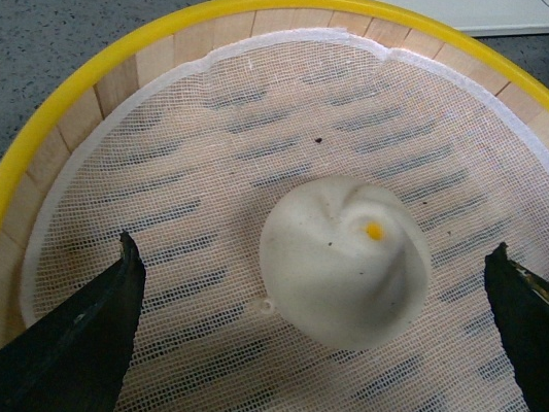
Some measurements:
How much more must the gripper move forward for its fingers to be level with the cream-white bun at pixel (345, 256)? 13 mm
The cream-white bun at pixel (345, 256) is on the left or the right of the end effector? right
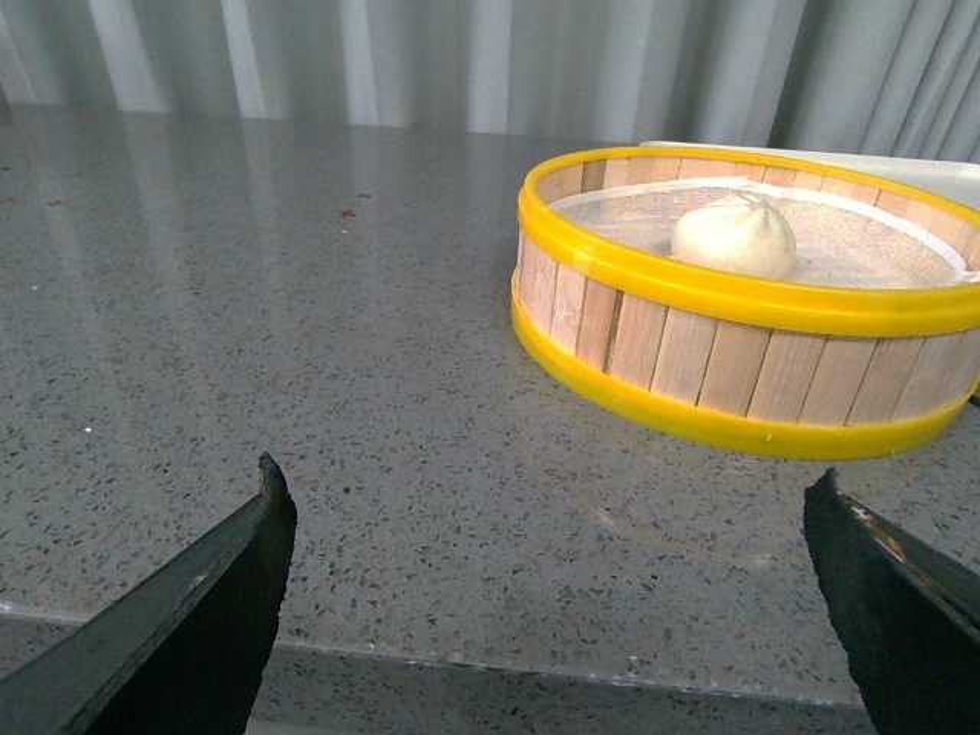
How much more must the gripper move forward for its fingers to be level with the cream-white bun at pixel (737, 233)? 198 mm
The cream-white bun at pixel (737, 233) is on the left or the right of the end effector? right
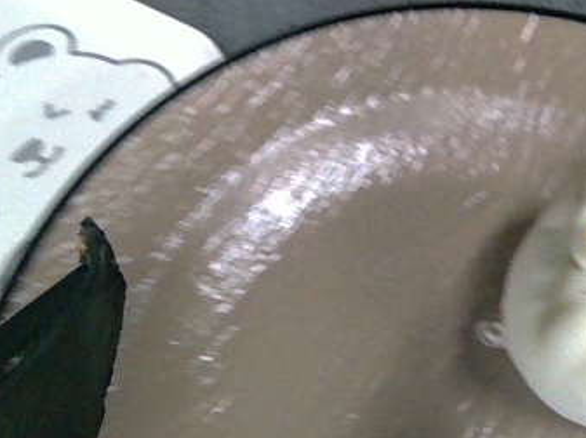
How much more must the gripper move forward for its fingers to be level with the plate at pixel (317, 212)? 80 mm
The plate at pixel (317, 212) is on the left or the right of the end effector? left
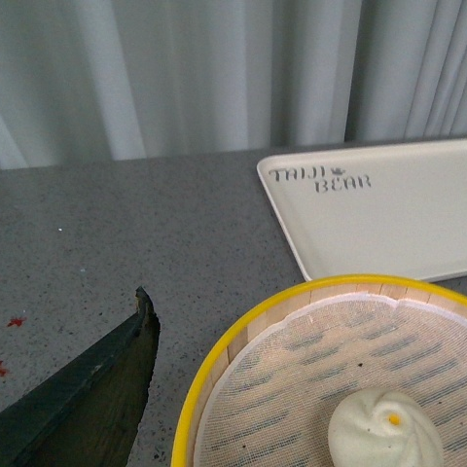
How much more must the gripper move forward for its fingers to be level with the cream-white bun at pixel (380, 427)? 41 mm
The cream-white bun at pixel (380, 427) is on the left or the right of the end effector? right
